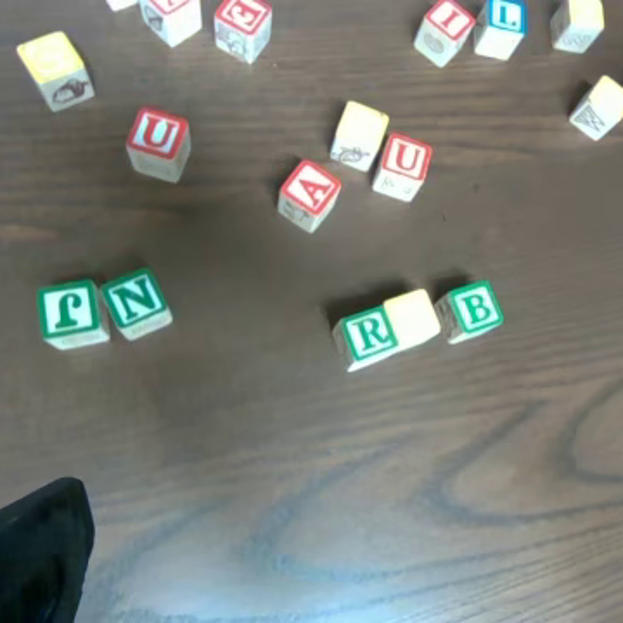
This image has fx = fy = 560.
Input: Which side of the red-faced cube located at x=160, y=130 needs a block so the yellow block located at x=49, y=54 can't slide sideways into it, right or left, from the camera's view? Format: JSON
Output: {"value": "left"}
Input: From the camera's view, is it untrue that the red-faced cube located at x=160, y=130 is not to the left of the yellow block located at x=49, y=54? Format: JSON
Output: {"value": "no"}
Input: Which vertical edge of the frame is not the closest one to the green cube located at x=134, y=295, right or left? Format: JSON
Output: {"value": "right"}
